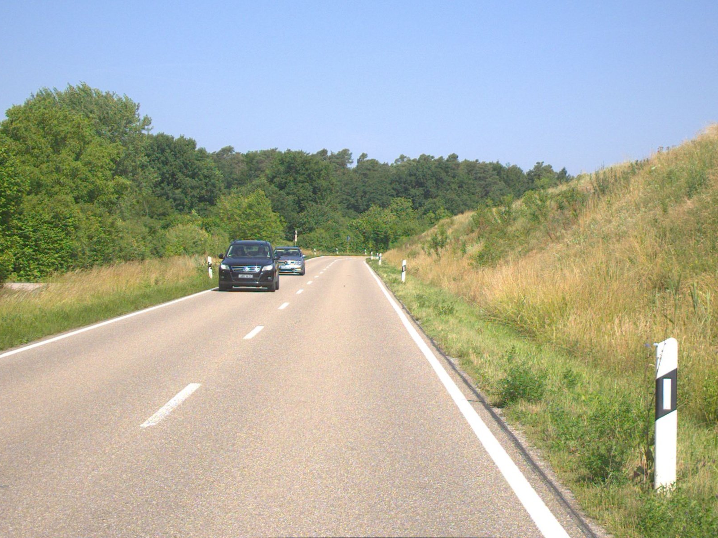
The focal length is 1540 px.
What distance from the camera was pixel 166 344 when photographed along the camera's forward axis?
2196 cm

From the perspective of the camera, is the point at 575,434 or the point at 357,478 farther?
the point at 575,434

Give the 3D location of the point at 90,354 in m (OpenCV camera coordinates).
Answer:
(-3.43, 1.08, 19.71)

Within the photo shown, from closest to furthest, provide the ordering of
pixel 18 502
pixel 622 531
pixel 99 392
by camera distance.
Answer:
pixel 622 531
pixel 18 502
pixel 99 392

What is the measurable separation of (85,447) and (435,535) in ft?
12.6

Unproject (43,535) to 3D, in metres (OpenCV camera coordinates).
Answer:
(-1.64, 1.38, 7.99)

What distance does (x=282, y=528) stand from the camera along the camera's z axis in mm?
8195

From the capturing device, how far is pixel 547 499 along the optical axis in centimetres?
917

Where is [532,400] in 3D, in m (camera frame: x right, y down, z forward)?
(1.61, 1.22, 14.27)

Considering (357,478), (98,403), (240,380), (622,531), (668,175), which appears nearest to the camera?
(622,531)

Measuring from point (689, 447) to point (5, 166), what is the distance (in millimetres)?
47844

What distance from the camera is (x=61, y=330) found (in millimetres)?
24541

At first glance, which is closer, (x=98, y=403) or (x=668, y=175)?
(x=98, y=403)

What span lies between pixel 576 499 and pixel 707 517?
2.26m

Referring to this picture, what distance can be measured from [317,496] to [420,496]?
621mm

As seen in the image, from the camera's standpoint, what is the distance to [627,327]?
1997 centimetres

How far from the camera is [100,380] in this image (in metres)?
16.5

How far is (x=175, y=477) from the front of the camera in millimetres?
9918

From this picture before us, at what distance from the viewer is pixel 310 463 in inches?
417

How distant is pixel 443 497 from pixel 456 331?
16124 millimetres

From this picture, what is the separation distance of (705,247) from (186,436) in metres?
17.7

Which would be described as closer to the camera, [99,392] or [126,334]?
[99,392]

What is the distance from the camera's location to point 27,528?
8.09 meters
